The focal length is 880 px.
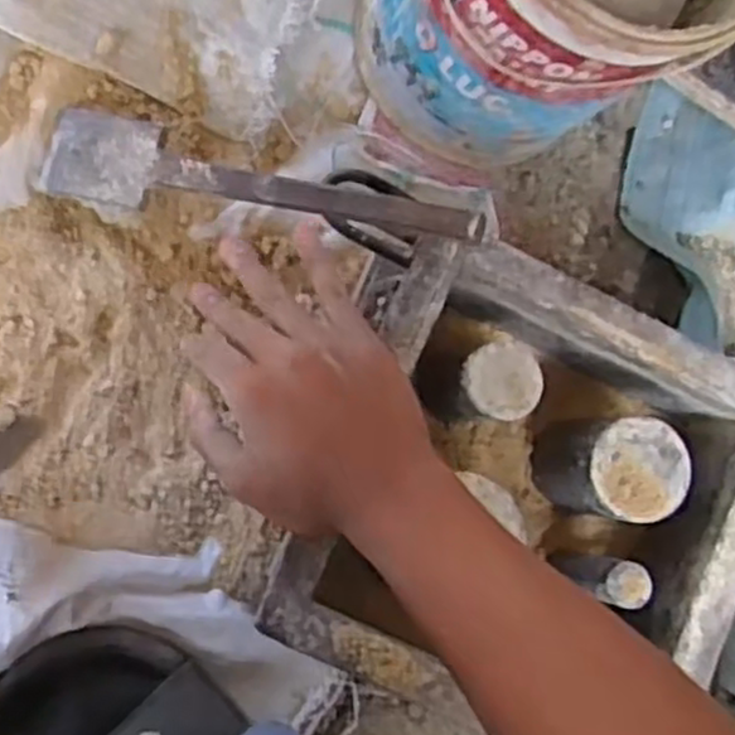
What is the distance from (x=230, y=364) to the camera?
44.9cm

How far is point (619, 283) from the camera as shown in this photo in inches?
26.07

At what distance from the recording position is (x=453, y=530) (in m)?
0.397

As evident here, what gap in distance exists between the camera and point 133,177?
1.728ft

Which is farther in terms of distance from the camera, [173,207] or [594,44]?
[173,207]

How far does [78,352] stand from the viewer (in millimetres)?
554

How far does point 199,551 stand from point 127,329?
152 millimetres

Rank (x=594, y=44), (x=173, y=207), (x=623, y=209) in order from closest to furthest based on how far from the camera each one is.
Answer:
(x=594, y=44)
(x=173, y=207)
(x=623, y=209)

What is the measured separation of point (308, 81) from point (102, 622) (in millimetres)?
382

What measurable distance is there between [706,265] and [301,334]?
34.9cm

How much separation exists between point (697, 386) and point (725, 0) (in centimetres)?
22.0

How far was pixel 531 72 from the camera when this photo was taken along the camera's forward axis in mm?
508

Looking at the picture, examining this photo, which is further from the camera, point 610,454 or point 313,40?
point 313,40

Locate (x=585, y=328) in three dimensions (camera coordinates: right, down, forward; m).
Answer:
(0.119, -0.022, 0.518)

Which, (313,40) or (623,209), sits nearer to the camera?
(313,40)

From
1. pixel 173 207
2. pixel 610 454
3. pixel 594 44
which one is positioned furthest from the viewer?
pixel 173 207

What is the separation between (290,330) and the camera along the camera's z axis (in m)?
0.460

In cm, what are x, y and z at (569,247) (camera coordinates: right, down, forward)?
(14.0, -8.6, 65.6)

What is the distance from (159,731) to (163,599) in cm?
7.9

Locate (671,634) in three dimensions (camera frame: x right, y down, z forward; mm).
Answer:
(168, 151, 529)

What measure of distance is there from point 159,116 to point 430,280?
0.736 ft

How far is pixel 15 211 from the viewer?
0.543m

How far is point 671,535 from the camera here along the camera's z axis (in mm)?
558
